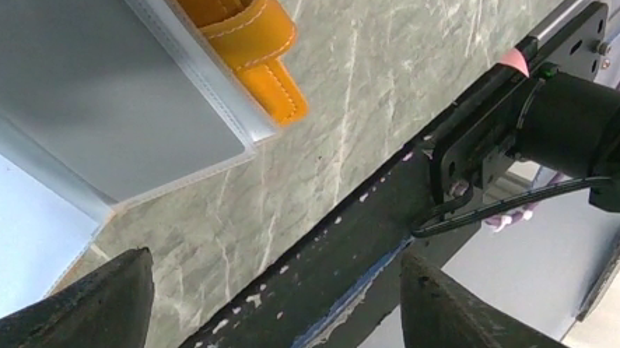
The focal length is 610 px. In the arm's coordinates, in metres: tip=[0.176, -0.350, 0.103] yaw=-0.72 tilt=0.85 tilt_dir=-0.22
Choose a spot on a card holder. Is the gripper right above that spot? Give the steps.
Card holder: at (39, 76)
Where the gripper would land: (125, 167)
Gap right in the image ≈ -0.022 m
Gap up in the image ≈ 0.035 m
Image right, in the arm's axes = (cos(yaw), sin(yaw)) = (cos(-0.72), sin(-0.72)) = (0.752, -0.659)
Image up, in the arm's axes = (-sin(yaw), cos(yaw)) = (0.659, 0.752)
Move = gap right × image right + gap up × image up = -0.022 × (0.752, -0.659) + 0.035 × (0.659, 0.752) = (0.007, 0.041) m
New position = tip + move = (0.176, -0.350) + (0.007, 0.041) = (0.183, -0.309) m
Length of the move = √(0.007² + 0.041²) = 0.042 m
Lined up (within 0.02 m)? 0.042 ≥ 0.02, so no
